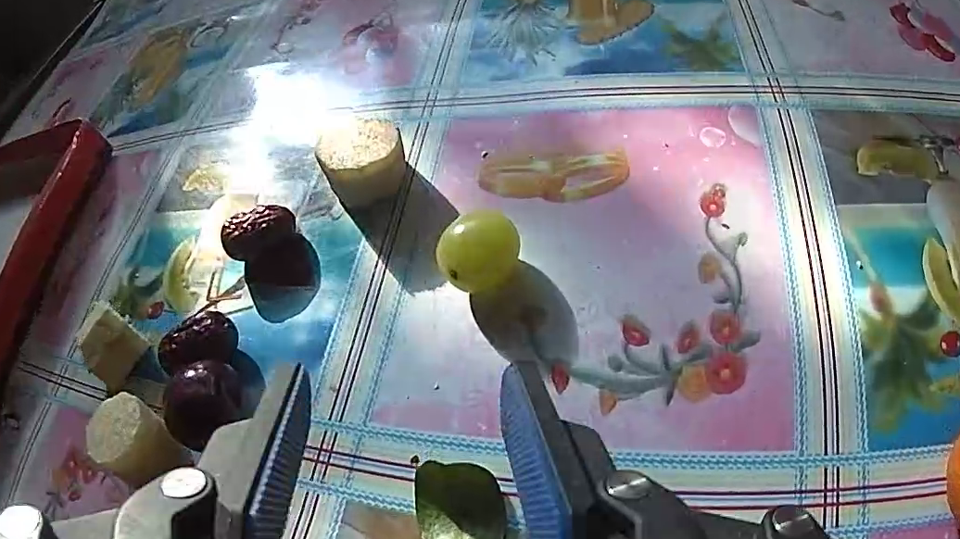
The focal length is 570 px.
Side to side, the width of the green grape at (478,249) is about 25 millimeters.
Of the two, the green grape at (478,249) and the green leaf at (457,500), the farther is the green grape.
